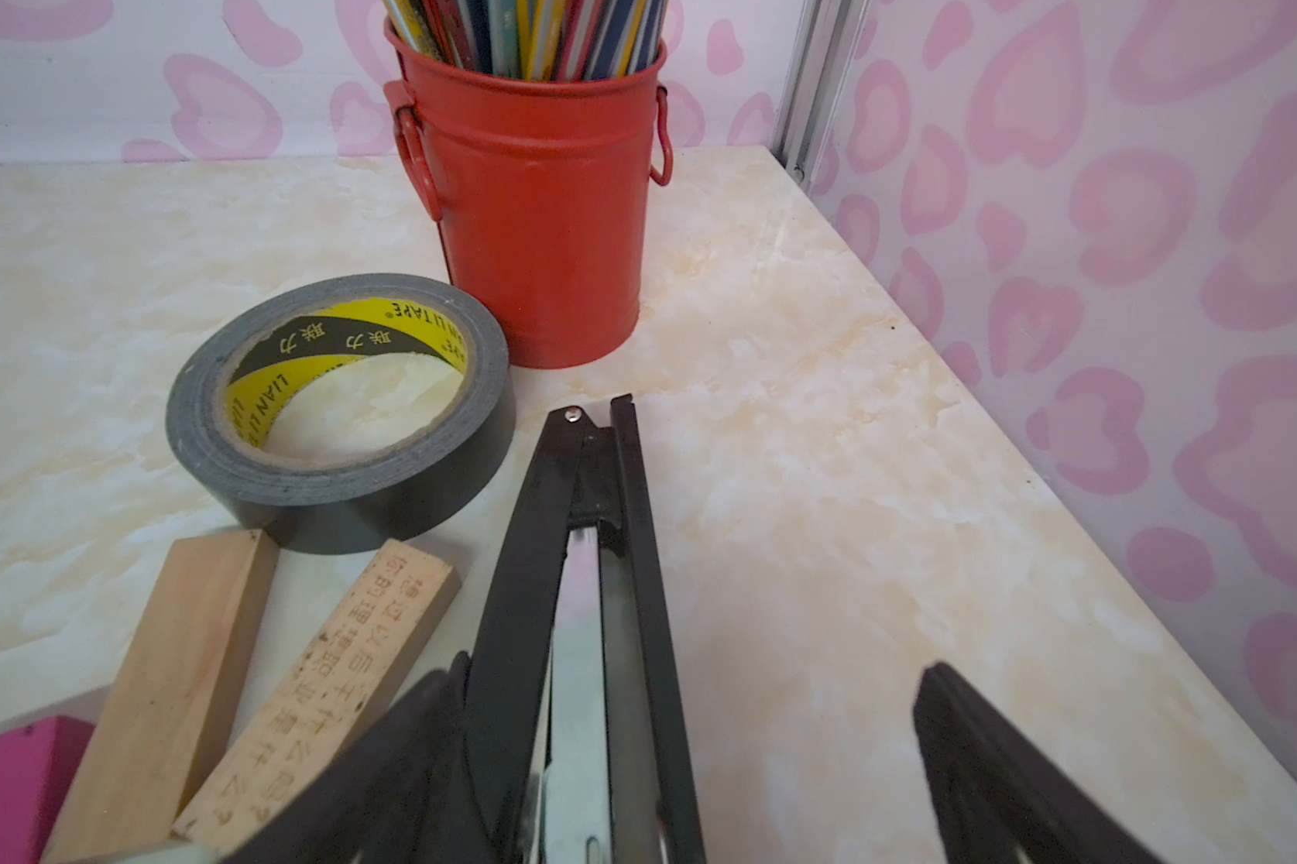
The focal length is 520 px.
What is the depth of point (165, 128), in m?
0.32
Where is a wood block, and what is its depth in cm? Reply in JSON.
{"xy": [162, 733], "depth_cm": 13.6}
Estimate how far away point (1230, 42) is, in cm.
21.0
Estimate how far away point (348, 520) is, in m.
0.17
